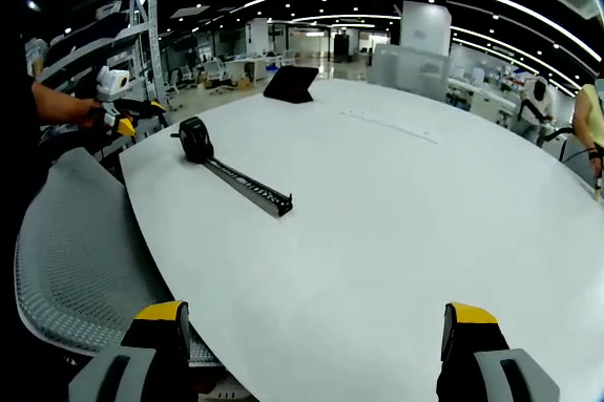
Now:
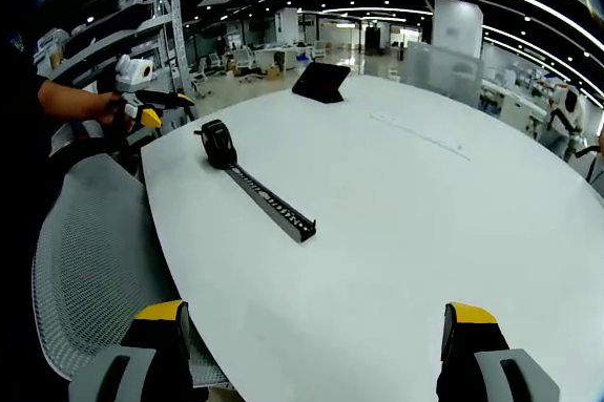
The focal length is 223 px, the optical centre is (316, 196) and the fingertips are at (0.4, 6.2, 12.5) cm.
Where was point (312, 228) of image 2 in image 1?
[289, 203]
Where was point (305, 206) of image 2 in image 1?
[281, 188]
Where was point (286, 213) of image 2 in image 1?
[263, 193]
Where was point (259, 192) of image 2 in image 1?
[237, 178]
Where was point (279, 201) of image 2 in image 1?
[256, 183]
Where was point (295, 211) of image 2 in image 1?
[272, 190]
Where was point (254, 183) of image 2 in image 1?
[231, 171]
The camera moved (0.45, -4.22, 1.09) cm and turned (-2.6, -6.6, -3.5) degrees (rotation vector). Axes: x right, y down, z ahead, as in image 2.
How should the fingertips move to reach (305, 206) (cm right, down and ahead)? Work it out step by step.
In image 1: (281, 188)
Lens distortion: small
Corrected for the turn = (281, 188) rotated by (2.6, 6.6, 3.5) degrees = (308, 177)
Shift in y = 177 - 206 = -29 px
Pixels from centre = 177 - 196 = -19 px
Depth = (focal length * move down - pixels from centre * move ahead) / shift = (223 * (-4.22) - (-19) * 1.09) / (-29) = (-941.06 - (-20.71)) / (-29) = -920.35 / (-29) = 31.7 cm
Right of the camera = (x - centre x) * depth / focal length = (305 - 316) * 31.7 / 223 = -1.6 cm
Down from the camera = (y - centre y) * depth / focal length = (206 - 196) * 31.7 / 223 = 1.4 cm
Offset = (right, down, depth) - fingertips = (-1.6, 1.4, 31.7) - (0.4, 6.2, 12.5) = (-2.0, -4.8, 19.2) cm
Would closing now pinch that exact spot? no
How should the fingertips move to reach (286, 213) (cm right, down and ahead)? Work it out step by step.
In image 1: (263, 193)
Lens distortion: small
Corrected for the turn = (263, 193) rotated by (2.6, 6.6, 3.5) degrees = (290, 181)
Shift in y = 181 - 213 = -32 px
Pixels from centre = 181 - 196 = -15 px
Depth = (focal length * move down - pixels from centre * move ahead) / shift = (223 * (-4.22) - (-15) * 1.09) / (-32) = (-941.06 - (-16.35)) / (-32) = -924.71 / (-32) = 28.9 cm
Right of the camera = (x - centre x) * depth / focal length = (286 - 316) * 28.9 / 223 = -3.9 cm
Down from the camera = (y - centre y) * depth / focal length = (213 - 196) * 28.9 / 223 = 2.2 cm
Offset = (right, down, depth) - fingertips = (-3.9, 2.2, 28.9) - (0.4, 6.2, 12.5) = (-4.3, -4.0, 16.4) cm
Would closing now pinch that exact spot? no
